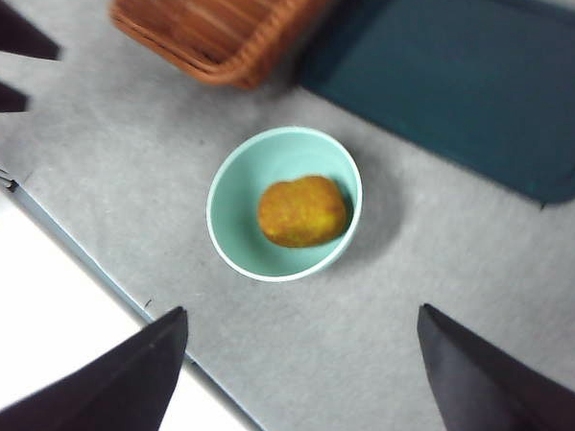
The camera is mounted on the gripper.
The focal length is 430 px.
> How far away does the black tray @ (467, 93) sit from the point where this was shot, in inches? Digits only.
13.7
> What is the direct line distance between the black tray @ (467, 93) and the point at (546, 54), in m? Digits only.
0.067
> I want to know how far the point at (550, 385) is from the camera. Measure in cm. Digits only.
7.7
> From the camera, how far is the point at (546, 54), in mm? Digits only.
337
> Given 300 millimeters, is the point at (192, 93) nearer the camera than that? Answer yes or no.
no
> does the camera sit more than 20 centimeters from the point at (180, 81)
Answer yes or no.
yes
